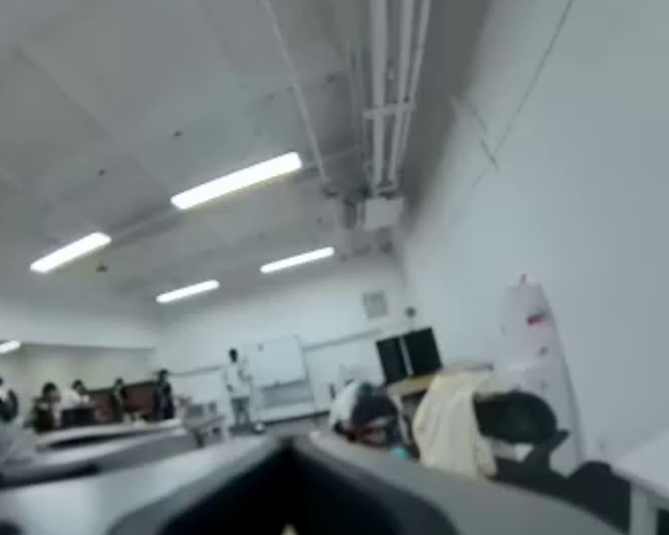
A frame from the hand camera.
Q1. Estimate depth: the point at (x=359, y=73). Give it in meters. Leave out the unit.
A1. 2.3

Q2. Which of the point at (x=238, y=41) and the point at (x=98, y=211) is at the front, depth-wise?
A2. point at (x=238, y=41)

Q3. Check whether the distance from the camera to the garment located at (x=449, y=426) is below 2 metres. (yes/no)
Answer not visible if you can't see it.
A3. Yes

